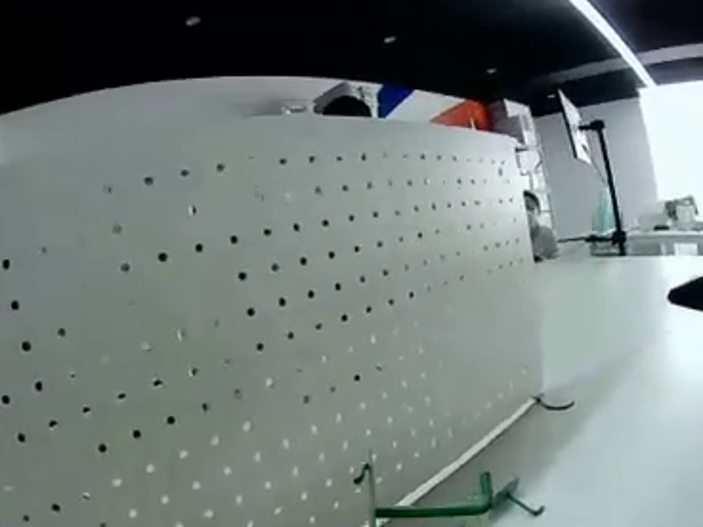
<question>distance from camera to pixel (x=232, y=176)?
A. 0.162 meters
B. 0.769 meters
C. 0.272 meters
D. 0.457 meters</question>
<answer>C. 0.272 meters</answer>
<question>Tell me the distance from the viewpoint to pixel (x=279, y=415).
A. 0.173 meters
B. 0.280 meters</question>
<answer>B. 0.280 meters</answer>
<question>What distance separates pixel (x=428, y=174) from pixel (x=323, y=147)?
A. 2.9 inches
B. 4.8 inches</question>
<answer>B. 4.8 inches</answer>
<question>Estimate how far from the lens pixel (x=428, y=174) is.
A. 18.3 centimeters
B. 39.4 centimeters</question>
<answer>B. 39.4 centimeters</answer>
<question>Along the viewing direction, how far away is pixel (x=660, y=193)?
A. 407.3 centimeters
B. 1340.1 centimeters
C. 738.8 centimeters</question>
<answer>A. 407.3 centimeters</answer>
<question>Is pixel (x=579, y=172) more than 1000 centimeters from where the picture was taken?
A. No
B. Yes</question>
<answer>A. No</answer>
